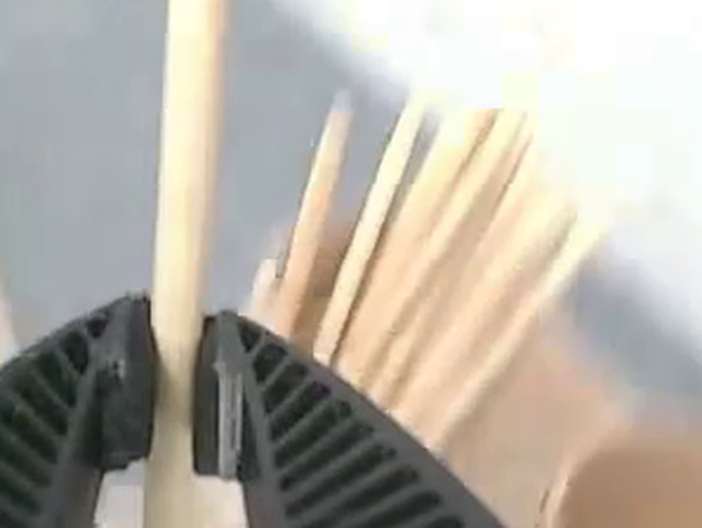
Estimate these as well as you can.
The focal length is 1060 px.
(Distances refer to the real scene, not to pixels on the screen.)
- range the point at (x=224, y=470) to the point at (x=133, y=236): 30.1 cm.
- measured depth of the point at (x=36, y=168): 40.3 cm.
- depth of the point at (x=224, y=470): 11.5 cm.
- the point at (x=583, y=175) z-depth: 50.8 cm.
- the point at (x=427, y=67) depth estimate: 51.5 cm.
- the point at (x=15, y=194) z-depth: 39.5 cm.
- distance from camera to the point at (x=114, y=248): 40.1 cm.
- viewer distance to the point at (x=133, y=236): 40.7 cm.
